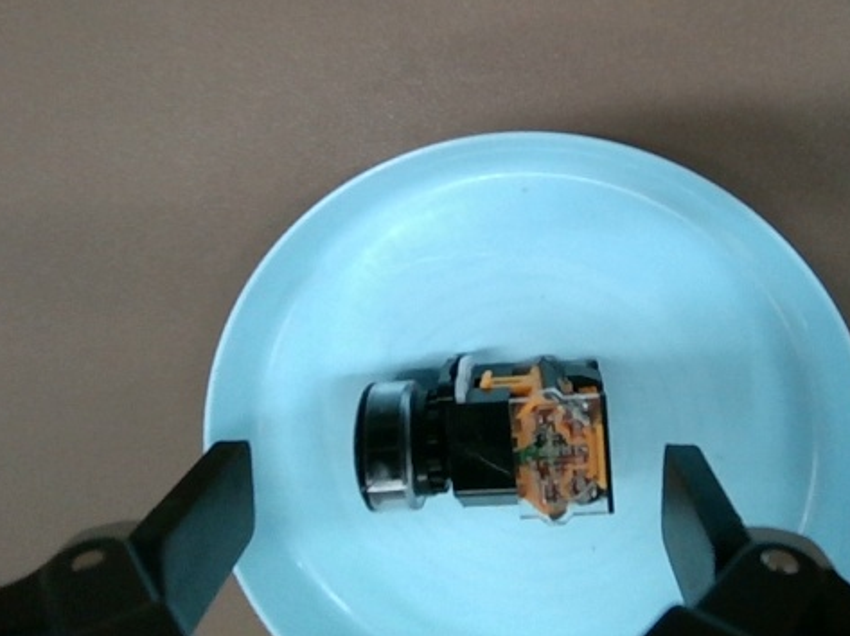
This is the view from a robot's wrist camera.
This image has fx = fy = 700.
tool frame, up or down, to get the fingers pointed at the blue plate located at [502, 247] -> up
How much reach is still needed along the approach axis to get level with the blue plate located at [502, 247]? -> about 1.5 in
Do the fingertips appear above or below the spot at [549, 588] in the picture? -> above
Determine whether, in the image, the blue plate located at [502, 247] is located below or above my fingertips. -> above
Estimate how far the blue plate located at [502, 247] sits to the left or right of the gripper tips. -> right 0.4 in
